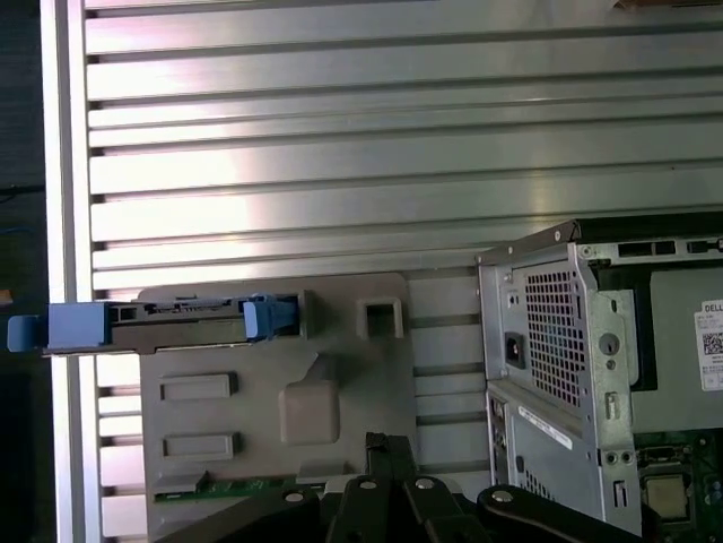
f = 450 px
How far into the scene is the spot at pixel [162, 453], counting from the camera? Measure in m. 0.341 m
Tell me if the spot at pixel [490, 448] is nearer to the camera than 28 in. yes
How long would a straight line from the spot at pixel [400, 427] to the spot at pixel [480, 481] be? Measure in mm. 80 mm
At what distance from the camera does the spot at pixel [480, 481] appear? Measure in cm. 36.1 cm
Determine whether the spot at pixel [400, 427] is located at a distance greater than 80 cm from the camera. no
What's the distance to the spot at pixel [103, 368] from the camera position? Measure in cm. 36.2 cm
